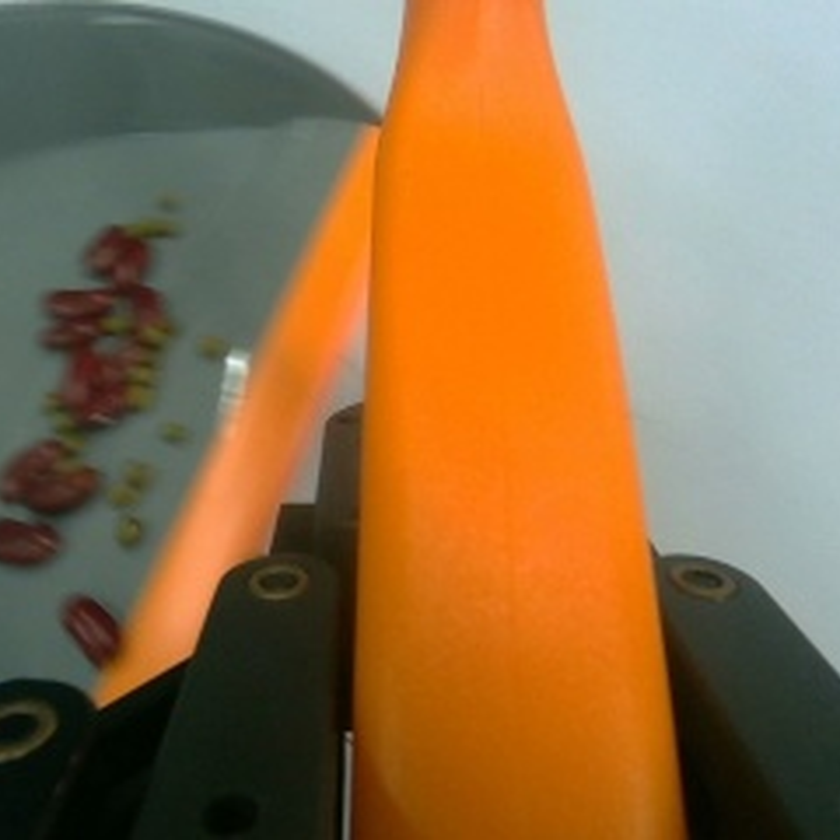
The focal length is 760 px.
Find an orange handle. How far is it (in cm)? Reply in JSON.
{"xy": [516, 708], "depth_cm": 6.2}
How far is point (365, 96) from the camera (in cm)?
21.7
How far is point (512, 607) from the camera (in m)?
0.066
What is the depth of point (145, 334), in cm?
18.1
